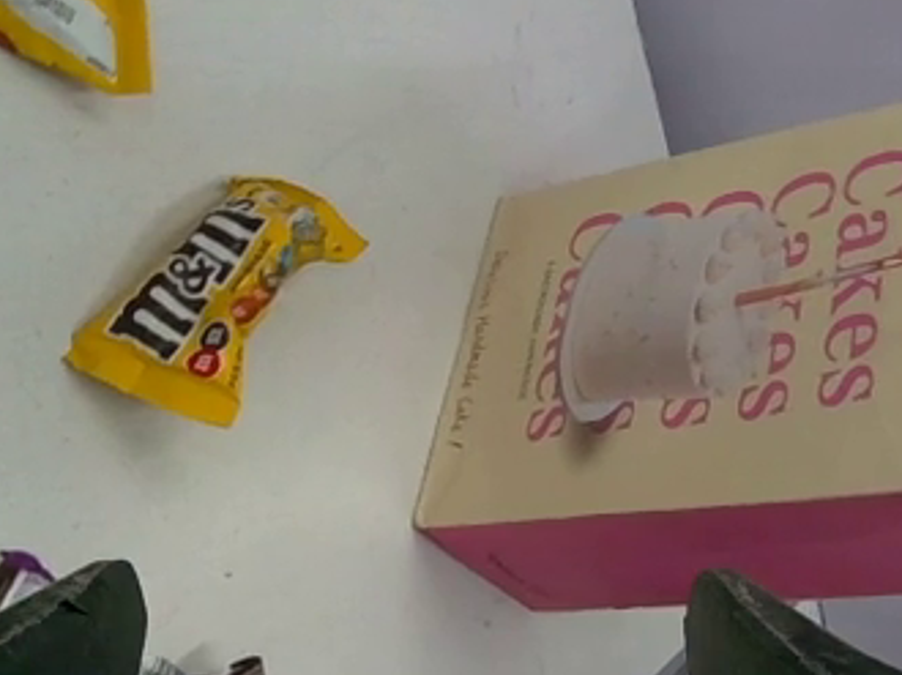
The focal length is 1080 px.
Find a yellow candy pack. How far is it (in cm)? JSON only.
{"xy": [168, 342], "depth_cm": 39.0}
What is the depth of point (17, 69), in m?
0.382
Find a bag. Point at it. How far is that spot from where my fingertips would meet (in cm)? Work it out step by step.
Where the fingertips would meet: at (408, 590), depth ≈ 14.9 cm
Bag: at (621, 457), depth ≈ 46.1 cm
Forward = object depth - fingertip depth = 46.1 - 14.9 = 31.2 cm
Right of the fingertips ≈ 8.0 cm
Down from the fingertips ≈ -2.2 cm
Straight-line distance = √(forward² + right² + down²) = √(31.2² + 8.0² + (-2.2)²) = 32.3 cm
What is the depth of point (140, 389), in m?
0.384
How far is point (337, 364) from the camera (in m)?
0.493
